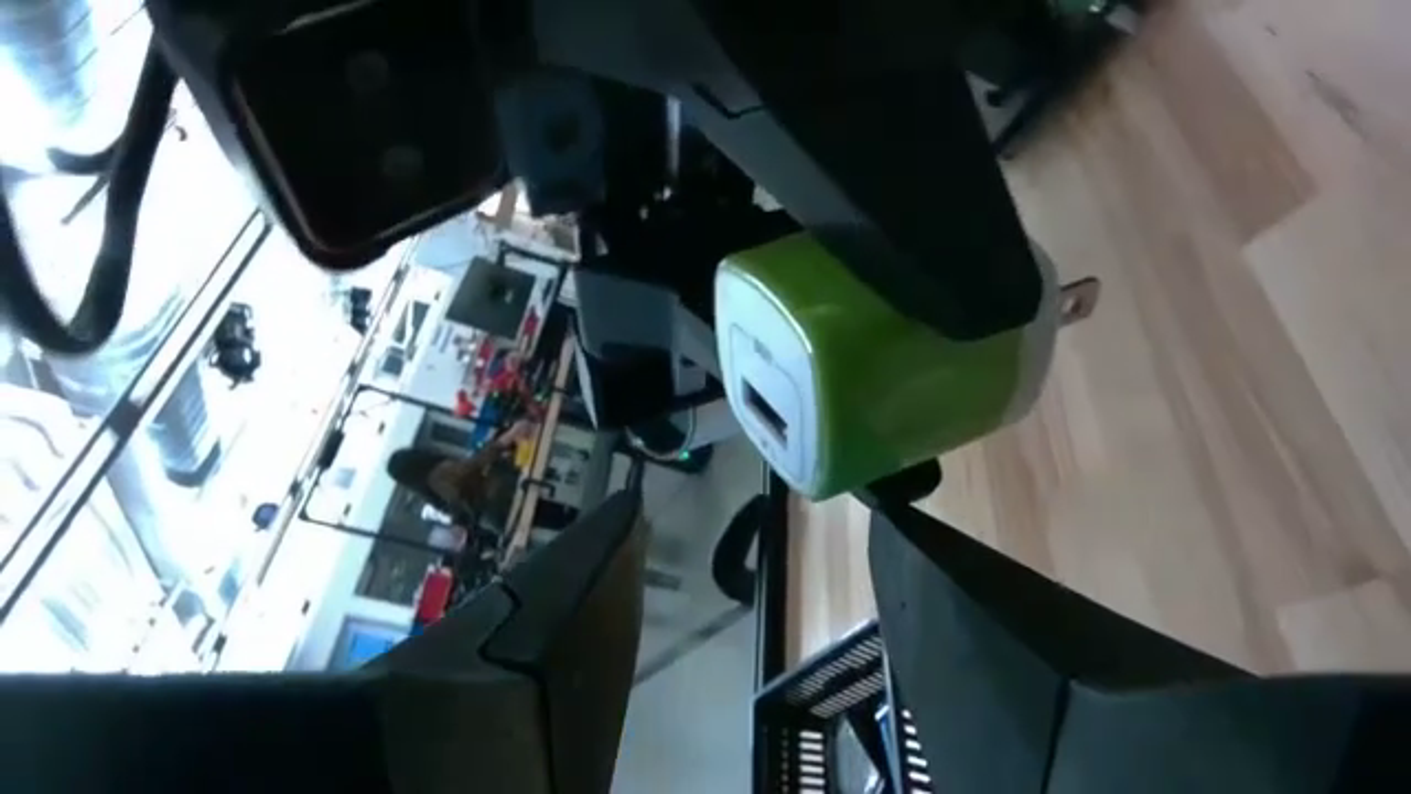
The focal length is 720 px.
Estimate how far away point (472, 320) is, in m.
4.092
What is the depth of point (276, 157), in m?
0.122
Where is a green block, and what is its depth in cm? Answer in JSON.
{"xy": [882, 376], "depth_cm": 8.1}
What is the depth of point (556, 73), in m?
0.131
